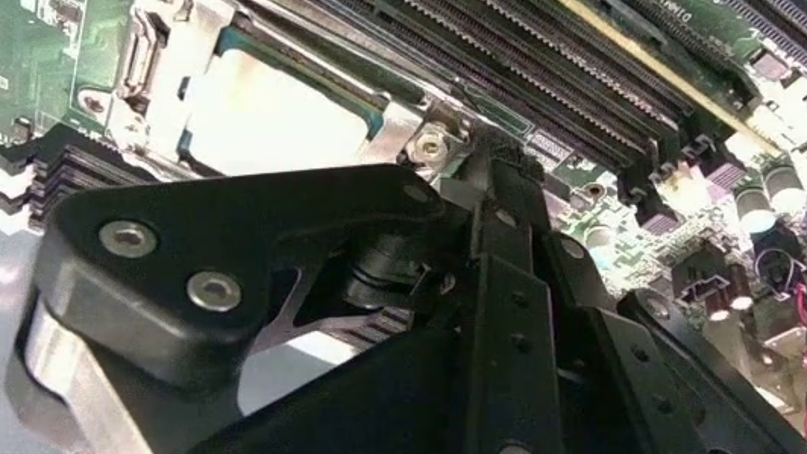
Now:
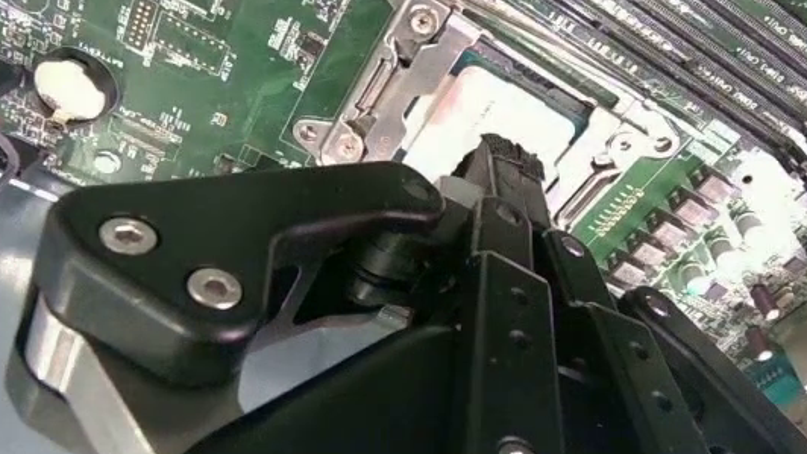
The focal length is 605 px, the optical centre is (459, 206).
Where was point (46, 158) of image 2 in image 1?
out of view
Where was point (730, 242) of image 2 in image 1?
hidden
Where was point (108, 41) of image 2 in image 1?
out of view
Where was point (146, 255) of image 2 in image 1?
on the gripper
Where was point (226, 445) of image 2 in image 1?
on the gripper
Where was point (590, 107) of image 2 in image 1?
[383, 101]
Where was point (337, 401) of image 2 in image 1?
on the gripper
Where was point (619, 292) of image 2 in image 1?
hidden
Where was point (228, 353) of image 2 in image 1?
on the gripper
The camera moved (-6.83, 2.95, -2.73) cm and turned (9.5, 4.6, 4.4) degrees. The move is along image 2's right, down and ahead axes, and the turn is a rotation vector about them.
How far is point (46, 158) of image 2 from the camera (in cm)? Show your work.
Match in image 1: out of view, so can't triangulate
Estimated depth ~ 19.6 cm
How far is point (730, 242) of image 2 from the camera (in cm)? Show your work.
Match in image 1: hidden, so can't triangulate
Estimated depth ~ 20.4 cm
